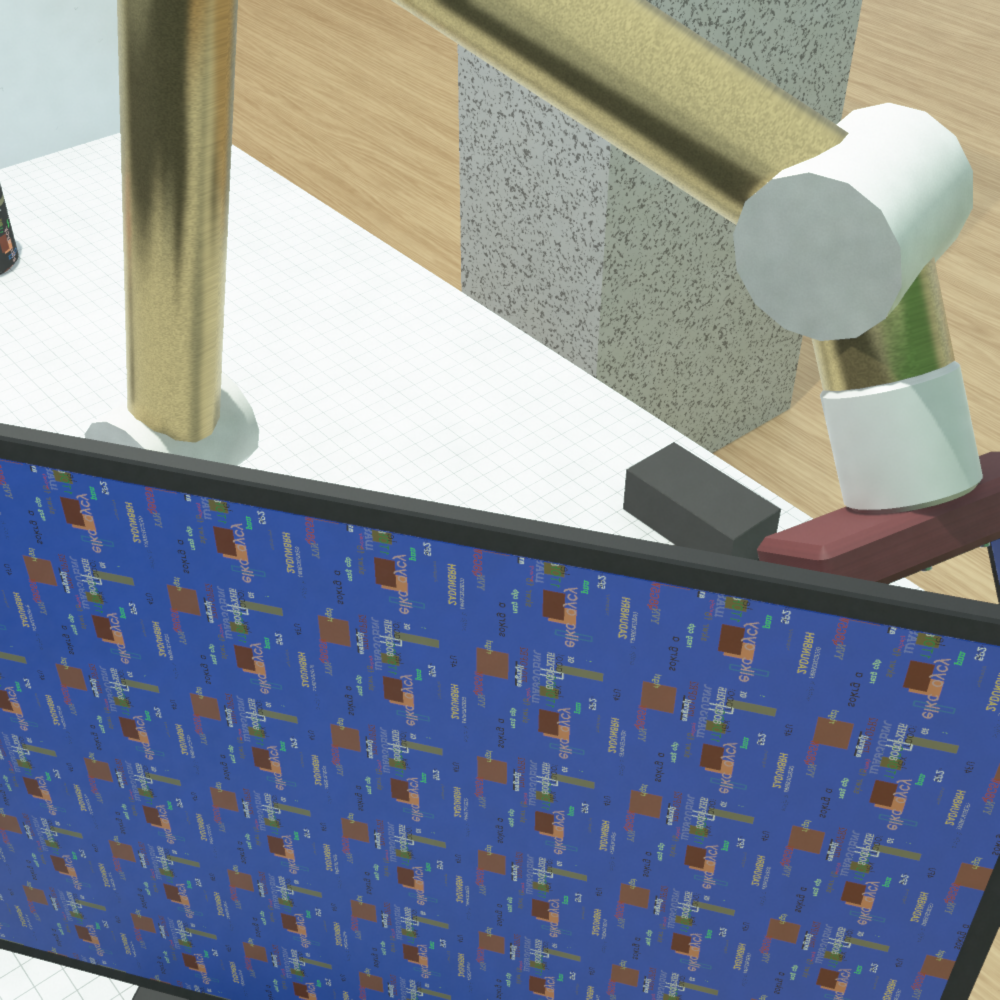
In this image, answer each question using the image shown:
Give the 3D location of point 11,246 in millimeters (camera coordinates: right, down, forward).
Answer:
(-466, -242, 1286)

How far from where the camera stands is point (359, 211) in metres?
3.118

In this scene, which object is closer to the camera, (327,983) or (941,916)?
(941,916)

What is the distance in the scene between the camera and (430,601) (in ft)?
1.382

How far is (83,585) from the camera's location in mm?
462

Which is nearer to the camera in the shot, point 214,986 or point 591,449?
point 214,986

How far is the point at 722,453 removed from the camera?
2.430 metres

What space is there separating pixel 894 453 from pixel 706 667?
22.2 centimetres

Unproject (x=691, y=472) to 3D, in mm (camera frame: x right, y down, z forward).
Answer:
(142, -20, 1002)

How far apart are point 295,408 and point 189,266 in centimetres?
37.4

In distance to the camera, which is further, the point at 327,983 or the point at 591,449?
the point at 591,449

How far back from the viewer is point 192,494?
420mm

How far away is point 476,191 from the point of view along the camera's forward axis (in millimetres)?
2117

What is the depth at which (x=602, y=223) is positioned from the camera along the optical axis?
1.912 m

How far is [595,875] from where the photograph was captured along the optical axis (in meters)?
0.489

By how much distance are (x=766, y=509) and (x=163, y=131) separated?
1.635 ft

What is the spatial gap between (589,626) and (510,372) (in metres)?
0.775

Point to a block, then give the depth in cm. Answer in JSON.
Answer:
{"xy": [697, 504], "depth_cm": 97.3}
